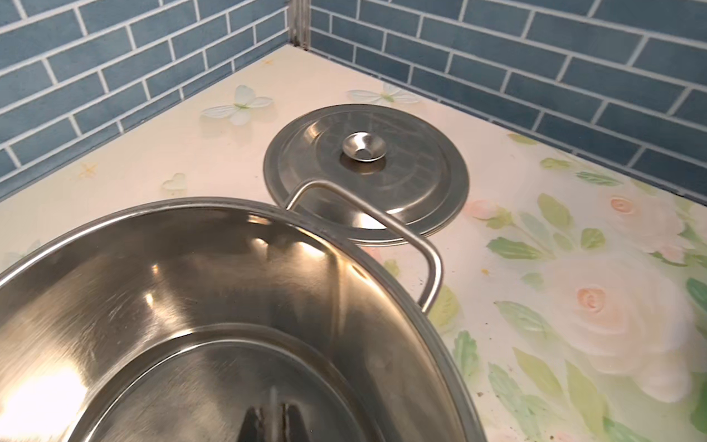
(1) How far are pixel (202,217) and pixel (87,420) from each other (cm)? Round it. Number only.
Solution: 15
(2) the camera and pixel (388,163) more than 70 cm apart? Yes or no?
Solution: No
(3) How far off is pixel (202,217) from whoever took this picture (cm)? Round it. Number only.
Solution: 22
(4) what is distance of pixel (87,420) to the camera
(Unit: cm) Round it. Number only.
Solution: 22
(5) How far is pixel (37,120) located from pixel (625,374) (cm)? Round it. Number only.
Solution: 70
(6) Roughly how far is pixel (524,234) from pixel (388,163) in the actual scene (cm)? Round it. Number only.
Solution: 17
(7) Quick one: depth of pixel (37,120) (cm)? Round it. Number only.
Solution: 42
